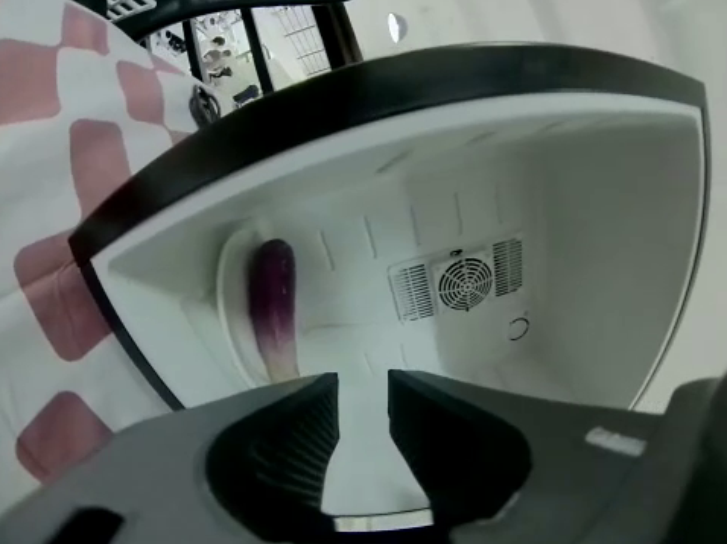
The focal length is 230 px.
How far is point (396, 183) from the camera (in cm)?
27.8
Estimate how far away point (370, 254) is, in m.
0.314
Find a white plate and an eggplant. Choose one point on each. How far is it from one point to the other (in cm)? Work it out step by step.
White plate: at (231, 278), depth ≈ 21.1 cm
Eggplant: at (271, 306), depth ≈ 21.6 cm
Difference across the image ≈ 4.8 cm
Depth difference = 21.6 - 21.1 = 0.5 cm
Straight-line distance = √(difference across the image² + depth difference²) = √(4.8² + 0.5²) = 4.8 cm
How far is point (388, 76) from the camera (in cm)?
6.8
